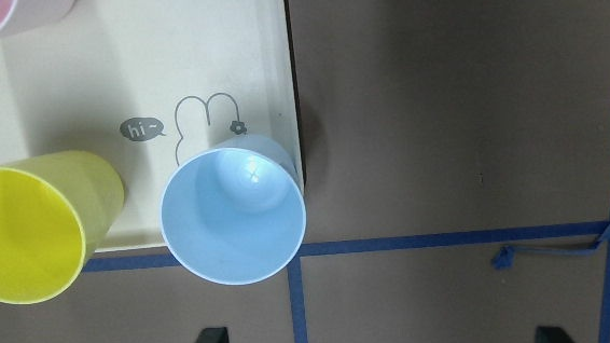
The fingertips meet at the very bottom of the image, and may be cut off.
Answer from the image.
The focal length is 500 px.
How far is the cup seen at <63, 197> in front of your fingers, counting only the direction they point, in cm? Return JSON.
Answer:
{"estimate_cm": 9.6}
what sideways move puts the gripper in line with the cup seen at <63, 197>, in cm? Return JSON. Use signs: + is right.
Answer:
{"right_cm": -15.8}
